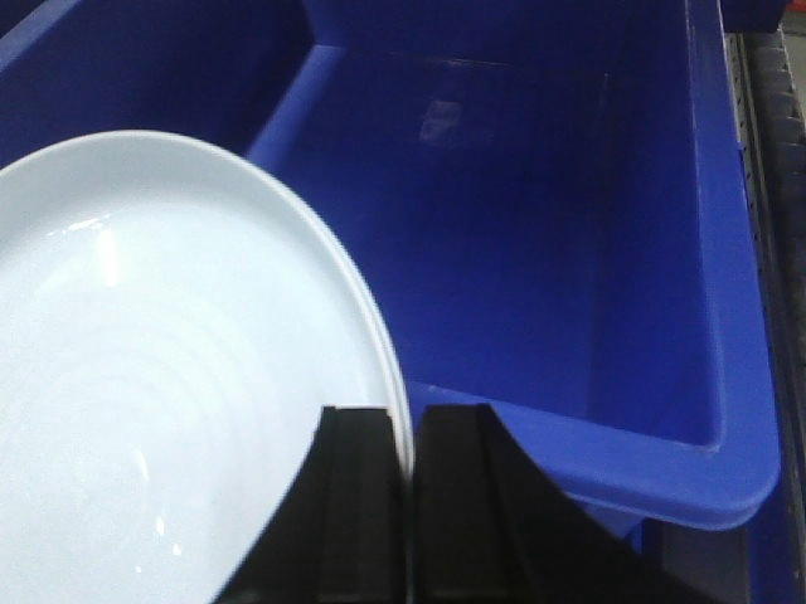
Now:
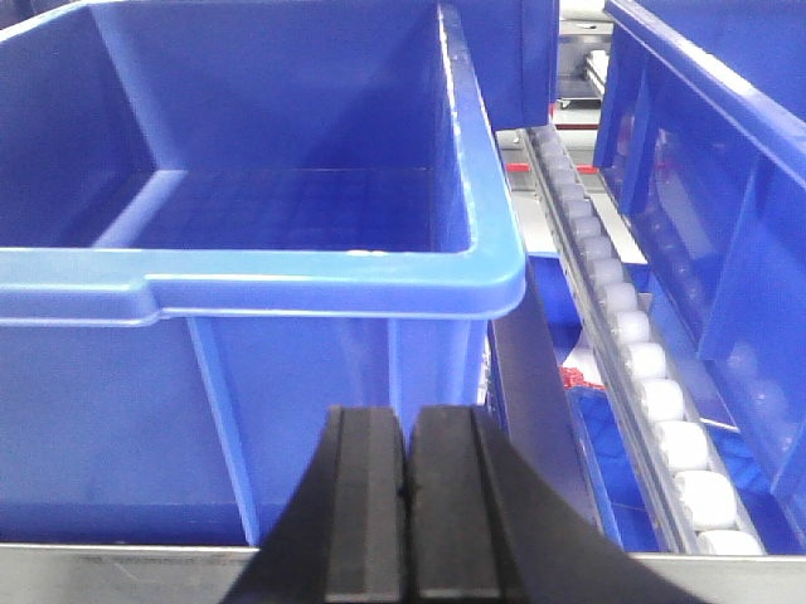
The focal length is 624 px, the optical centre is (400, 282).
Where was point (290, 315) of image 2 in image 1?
hidden
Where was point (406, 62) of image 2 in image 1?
out of view
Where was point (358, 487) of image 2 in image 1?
on the gripper
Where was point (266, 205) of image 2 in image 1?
[427, 109]
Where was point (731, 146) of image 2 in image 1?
out of view
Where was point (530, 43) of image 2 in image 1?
out of view
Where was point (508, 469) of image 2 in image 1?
on the gripper
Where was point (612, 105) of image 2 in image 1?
out of view
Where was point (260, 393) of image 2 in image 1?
hidden
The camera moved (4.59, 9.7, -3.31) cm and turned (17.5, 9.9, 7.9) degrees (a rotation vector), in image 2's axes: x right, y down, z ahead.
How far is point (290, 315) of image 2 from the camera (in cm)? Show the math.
In image 1: hidden, so can't triangulate
Depth by eye ≈ 20.3 cm
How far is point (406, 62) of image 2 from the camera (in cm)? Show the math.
In image 1: out of view, so can't triangulate
Depth by eye ≈ 60.2 cm
